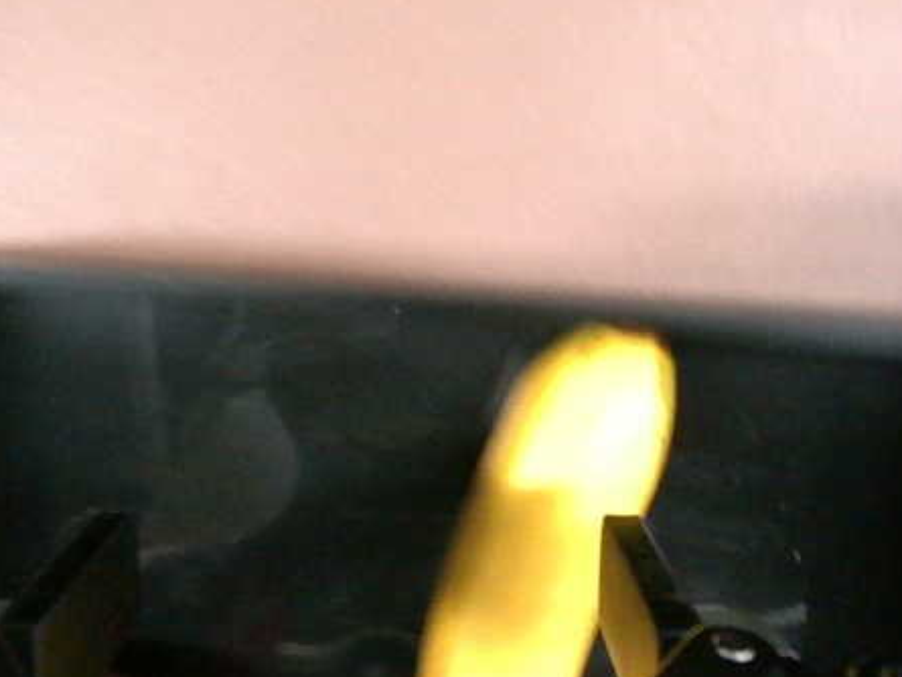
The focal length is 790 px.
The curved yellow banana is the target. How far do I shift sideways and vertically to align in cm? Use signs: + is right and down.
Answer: [4.6, -1.8]
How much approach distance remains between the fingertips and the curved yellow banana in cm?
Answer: 1.4
